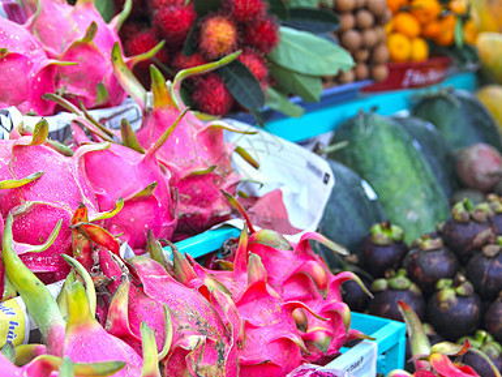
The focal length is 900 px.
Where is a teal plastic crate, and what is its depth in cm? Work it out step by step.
Position in the image: (359, 320)
Endpoints: (194, 236), (403, 351)
Span in the image = √((403 - 194)² + (351 - 236)²) = 239 px
Real span ≈ 25.3 cm
Distance = focal length × real span / span in the image = 900 × 25.3 / 239 = 95.3 cm
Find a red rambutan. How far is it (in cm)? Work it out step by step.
Position in the image: (217, 37)
Endpoints: (214, 59), (221, 15)
Span in the image = √((221 - 214)² + (59 - 15)²) = 45 px
Real span ≈ 5.8 cm
Distance = focal length × real span / span in the image = 900 × 5.8 / 45 = 116.0 cm
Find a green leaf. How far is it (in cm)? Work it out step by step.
Position in the image: (309, 54)
Endpoints: (275, 47), (354, 64)
Span in the image = √((354 - 275)² + (64 - 47)²) = 81 px
Real span ≈ 11.8 cm
Distance = focal length × real span / span in the image = 900 × 11.8 / 81 = 131.1 cm
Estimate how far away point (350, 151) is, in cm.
157.0
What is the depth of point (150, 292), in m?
0.766
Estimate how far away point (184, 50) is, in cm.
118.9
